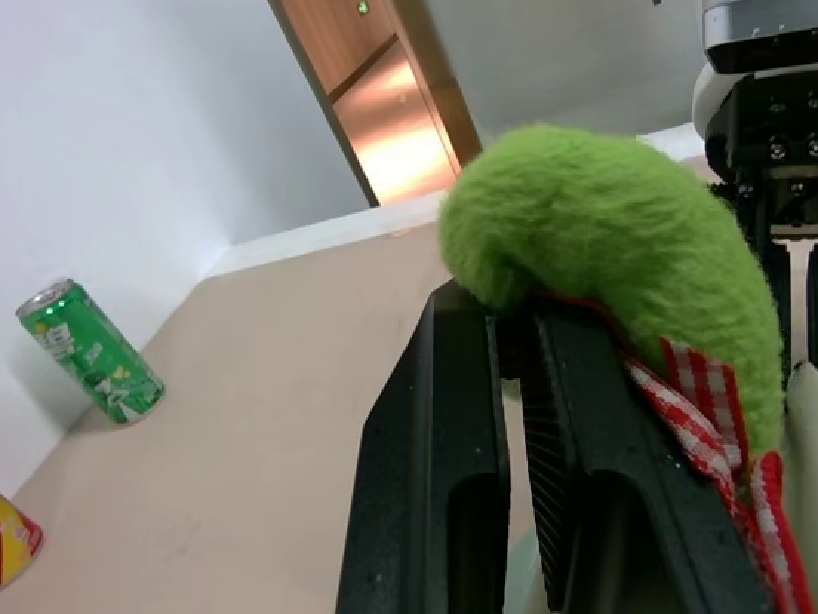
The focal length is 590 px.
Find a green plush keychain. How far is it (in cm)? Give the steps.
Location: (572, 214)
Opposite edges: (467, 168), (781, 346)
Span in pixels = sqrt((781 - 467)^2 + (346 - 168)^2) = 361 px
Actual span: about 4.6 cm
Depth = focal length * actual span / span in pixels = 590 * 4.6 / 361 = 7.5 cm
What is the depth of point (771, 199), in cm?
19.5
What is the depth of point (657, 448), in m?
0.060
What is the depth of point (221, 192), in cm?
87.3
